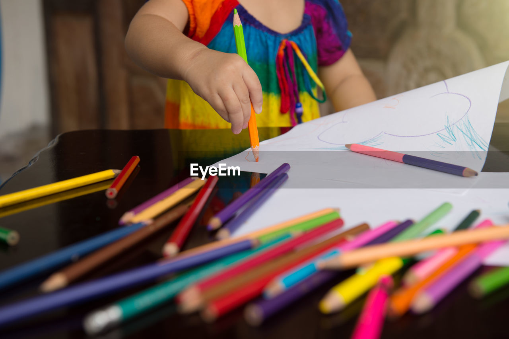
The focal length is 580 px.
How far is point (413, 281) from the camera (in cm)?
35.8
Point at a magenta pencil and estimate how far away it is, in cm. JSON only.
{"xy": [434, 262], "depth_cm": 37.5}
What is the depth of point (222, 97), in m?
0.719
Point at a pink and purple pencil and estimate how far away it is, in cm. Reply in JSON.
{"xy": [412, 160], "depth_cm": 67.1}
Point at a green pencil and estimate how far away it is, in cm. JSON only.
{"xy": [161, 293], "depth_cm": 34.5}
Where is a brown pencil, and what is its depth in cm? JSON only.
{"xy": [265, 269], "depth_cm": 36.1}
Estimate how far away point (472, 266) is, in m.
0.380
